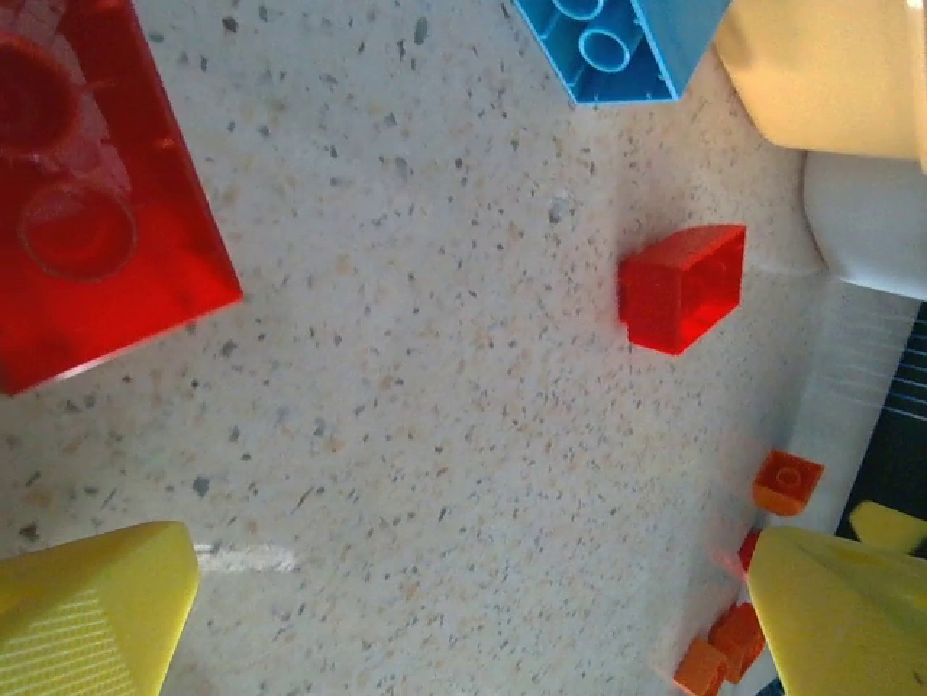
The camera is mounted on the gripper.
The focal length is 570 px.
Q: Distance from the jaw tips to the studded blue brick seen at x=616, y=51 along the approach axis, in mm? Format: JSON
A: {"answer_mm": 88}
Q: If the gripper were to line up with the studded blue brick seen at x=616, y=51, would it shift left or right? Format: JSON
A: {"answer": "right"}
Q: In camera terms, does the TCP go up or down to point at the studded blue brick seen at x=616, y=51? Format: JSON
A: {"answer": "up"}
